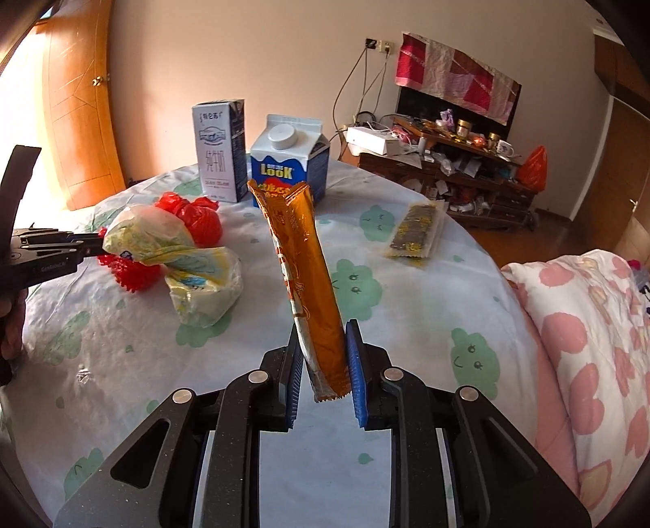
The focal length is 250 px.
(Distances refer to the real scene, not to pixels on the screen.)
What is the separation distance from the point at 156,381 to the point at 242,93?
1631 millimetres

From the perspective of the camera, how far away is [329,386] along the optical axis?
0.304 ft

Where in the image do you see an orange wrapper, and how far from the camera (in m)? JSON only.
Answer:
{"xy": [301, 280], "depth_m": 0.101}

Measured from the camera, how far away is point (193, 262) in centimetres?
18.5

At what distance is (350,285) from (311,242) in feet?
0.374

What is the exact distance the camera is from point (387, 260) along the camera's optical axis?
23.8cm

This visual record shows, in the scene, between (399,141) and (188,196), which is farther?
(399,141)

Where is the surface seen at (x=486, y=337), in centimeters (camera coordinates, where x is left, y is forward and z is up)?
(-13.8, 17.0, -5.9)

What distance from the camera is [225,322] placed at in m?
0.177

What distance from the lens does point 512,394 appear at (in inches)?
5.12

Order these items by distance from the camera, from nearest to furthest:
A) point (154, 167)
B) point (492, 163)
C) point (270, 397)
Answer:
1. point (270, 397)
2. point (492, 163)
3. point (154, 167)

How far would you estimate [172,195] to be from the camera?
0.223 metres

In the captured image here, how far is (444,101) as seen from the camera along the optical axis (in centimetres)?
117.3

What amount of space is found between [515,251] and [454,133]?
3.123ft

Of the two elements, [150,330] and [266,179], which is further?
[266,179]

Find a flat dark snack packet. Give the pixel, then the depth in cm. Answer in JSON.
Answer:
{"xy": [419, 232], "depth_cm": 25.1}

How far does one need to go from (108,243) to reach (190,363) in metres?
0.126

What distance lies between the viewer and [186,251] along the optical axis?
0.605ft

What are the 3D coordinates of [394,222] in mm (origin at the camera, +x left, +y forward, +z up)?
(-88, 289, 52)

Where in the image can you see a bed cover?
[589, 325]
